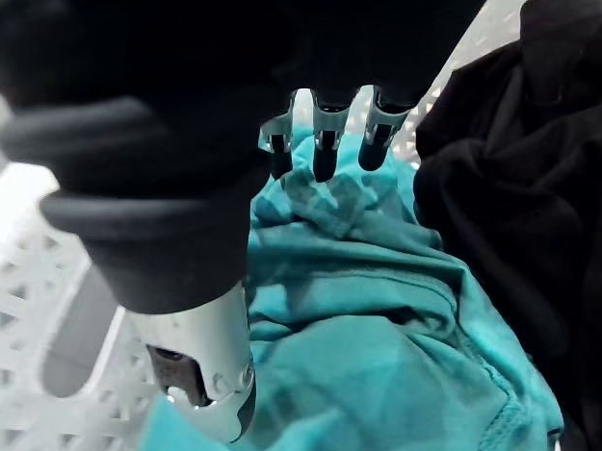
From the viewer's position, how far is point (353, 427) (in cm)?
11.2

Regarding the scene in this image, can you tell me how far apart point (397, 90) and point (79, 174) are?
78mm

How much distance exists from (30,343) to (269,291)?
0.097 metres

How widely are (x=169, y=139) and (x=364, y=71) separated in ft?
0.155

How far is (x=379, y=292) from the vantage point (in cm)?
14.8

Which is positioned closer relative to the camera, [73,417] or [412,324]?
[73,417]

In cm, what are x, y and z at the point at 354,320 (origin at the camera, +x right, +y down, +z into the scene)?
(2.7, 4.7, 14.2)

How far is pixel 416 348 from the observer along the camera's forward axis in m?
0.130

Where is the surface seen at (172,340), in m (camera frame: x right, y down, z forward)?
(-0.028, 0.026, 0.063)

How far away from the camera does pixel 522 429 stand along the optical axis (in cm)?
11.9

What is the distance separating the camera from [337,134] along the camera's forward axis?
0.149m

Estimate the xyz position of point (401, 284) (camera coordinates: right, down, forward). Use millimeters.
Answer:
(52, 30, 150)

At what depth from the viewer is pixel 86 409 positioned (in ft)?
0.363

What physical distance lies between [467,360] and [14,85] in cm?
16.9

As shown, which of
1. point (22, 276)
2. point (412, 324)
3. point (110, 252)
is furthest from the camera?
point (412, 324)

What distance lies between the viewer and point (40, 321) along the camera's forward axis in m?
0.103

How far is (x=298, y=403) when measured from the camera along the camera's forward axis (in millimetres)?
116

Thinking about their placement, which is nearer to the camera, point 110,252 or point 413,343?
point 110,252

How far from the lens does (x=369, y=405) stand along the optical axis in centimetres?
11.5

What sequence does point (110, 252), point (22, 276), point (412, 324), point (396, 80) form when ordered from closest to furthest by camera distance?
point (110, 252), point (396, 80), point (22, 276), point (412, 324)

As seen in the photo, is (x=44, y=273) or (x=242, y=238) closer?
(x=242, y=238)

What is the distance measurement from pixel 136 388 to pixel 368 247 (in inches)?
5.21

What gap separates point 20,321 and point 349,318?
132 millimetres
